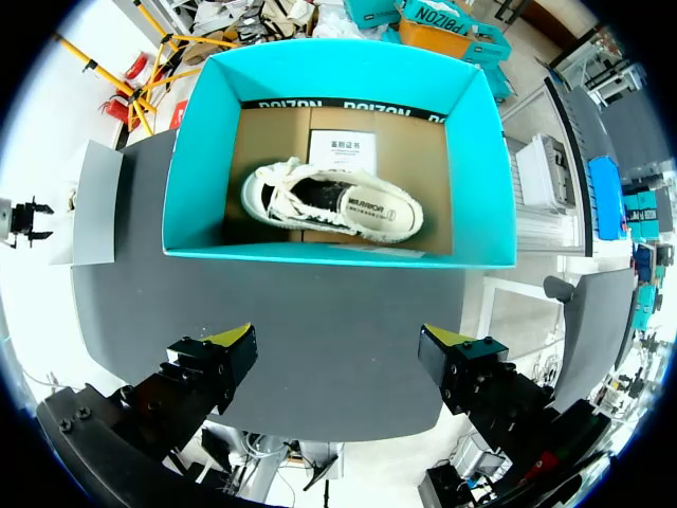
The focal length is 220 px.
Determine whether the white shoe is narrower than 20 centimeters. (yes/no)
yes
